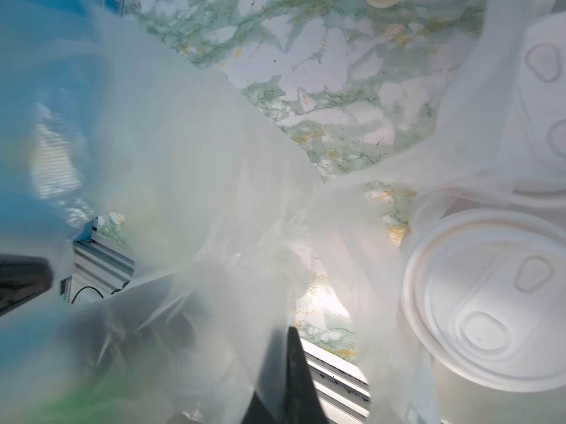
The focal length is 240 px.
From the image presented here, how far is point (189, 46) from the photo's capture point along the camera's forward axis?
0.41 meters

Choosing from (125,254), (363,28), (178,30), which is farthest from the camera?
(125,254)

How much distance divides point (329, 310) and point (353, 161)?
0.19 meters

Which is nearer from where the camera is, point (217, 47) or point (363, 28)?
point (363, 28)

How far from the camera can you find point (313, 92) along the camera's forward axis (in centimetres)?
33.2

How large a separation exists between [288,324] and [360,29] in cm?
38.6

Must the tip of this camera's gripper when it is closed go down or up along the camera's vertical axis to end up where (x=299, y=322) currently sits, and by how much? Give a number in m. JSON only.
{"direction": "down", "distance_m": 0.100}

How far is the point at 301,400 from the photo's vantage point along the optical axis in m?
0.06

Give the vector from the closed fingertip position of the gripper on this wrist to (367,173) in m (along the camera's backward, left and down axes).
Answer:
(-0.214, -0.111, -0.096)

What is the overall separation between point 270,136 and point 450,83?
223mm

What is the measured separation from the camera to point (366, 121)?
1.013ft

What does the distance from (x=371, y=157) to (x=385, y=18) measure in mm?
163

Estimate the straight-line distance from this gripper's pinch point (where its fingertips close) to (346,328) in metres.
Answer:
0.26

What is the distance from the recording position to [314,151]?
0.33 metres

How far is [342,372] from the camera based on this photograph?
32.7cm

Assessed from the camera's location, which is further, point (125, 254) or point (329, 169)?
point (125, 254)

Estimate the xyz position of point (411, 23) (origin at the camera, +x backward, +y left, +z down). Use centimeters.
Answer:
(-28.8, -15.5, -21.4)

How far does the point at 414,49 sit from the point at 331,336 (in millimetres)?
358

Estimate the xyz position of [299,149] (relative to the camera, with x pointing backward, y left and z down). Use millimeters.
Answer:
(-339, -24, -84)

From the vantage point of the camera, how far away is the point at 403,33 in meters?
0.29

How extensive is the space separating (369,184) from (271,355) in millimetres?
270

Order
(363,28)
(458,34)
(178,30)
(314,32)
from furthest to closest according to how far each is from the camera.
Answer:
1. (178,30)
2. (314,32)
3. (363,28)
4. (458,34)

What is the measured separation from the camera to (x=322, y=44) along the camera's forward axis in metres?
0.33

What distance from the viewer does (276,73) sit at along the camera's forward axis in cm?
35.2

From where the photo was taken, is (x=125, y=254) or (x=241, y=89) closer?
(x=241, y=89)

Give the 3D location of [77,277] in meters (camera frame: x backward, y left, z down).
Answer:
(-0.537, 0.478, 0.142)

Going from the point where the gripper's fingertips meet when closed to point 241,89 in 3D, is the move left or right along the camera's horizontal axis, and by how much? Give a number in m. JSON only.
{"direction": "left", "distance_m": 0.063}
